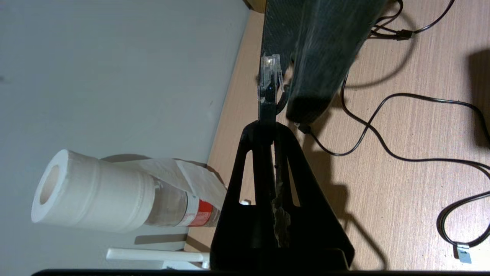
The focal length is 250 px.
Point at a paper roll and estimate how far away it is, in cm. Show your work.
Location: (94, 194)
Edges: (86, 228), (103, 161)
Span in pixels = sqrt((103 - 86)^2 + (228 - 161)^2) = 69 px
Actual span ≈ 7.3 cm
Distance from the camera = focal length * actual span / span in pixels = 250 * 7.3 / 69 = 26.4 cm
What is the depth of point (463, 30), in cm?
34.1
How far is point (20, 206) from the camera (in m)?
0.301
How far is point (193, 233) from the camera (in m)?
0.497
